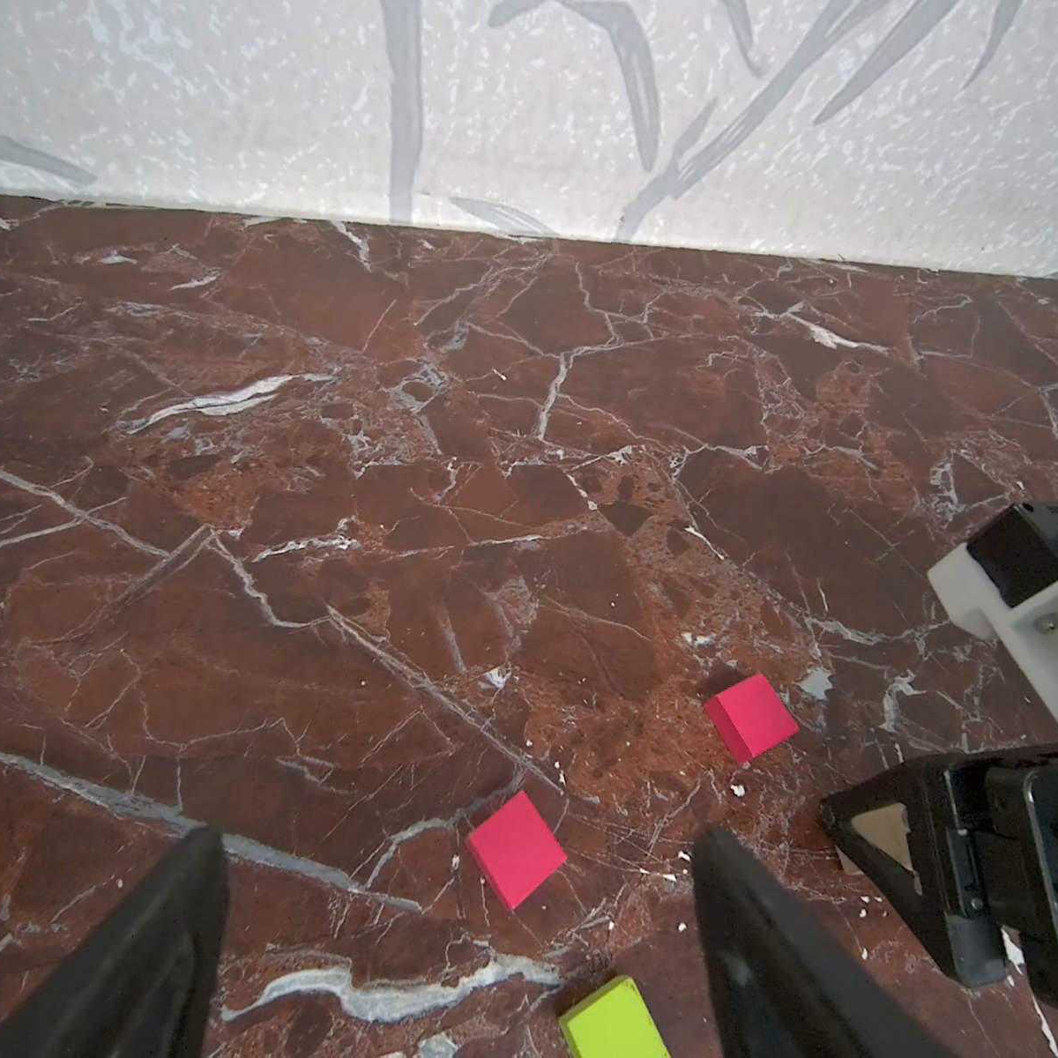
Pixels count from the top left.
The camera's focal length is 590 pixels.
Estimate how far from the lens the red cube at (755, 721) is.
11.2 in

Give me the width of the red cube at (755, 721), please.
1.4 in

